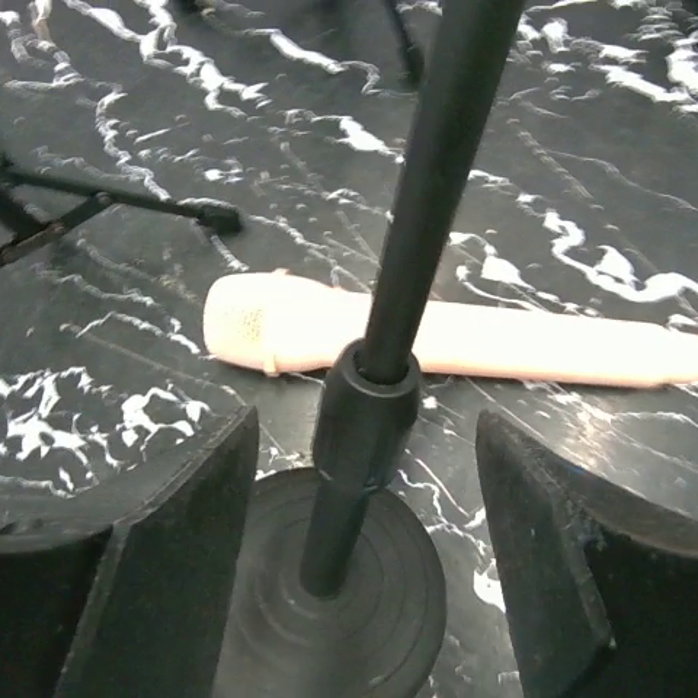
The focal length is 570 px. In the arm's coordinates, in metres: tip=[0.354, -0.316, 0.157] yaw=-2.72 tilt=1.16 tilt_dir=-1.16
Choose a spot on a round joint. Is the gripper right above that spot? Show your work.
Round joint: at (365, 418)
Spot straight below the gripper: (366, 423)
Offset right in the picture ≈ 0.000 m
Offset up in the picture ≈ -0.003 m
Picture right, in the arm's axes = (cos(yaw), sin(yaw)) = (cos(-2.72), sin(-2.72)) = (-0.912, -0.409)
Picture up, in the arm's axes = (-sin(yaw), cos(yaw)) = (0.409, -0.912)
Move = offset right * picture right + offset up * picture up = 0.000 * (-0.912, -0.409) + (-0.003) * (0.409, -0.912) = (-0.001, 0.003) m
Target = tip + move = (0.354, -0.316) + (-0.001, 0.003) = (0.353, -0.313) m
Distance to move = sqrt((-0.001)^2 + 0.003^2) = 0.003 m
Lined up (within 0.02 m)? 0.003 < 0.02, so yes
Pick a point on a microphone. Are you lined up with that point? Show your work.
Microphone: at (275, 323)
Spot straight below the gripper: (366, 423)
Offset right in the picture ≈ -0.039 m
Offset up in the picture ≈ 0.059 m
Picture right, in the arm's axes = (cos(yaw), sin(yaw)) = (cos(-2.72), sin(-2.72)) = (-0.912, -0.409)
Picture up, in the arm's axes = (-sin(yaw), cos(yaw)) = (0.409, -0.912)
Move = offset right * picture right + offset up * picture up = -0.039 * (-0.912, -0.409) + 0.059 * (0.409, -0.912) = (0.060, -0.038) m
Target = tip + move = (0.354, -0.316) + (0.060, -0.038) = (0.414, -0.354) m
Distance to move = sqrt(0.060^2 + (-0.038)^2) = 0.071 m
Lined up (within 0.02 m)? 0.071 >= 0.02, so no
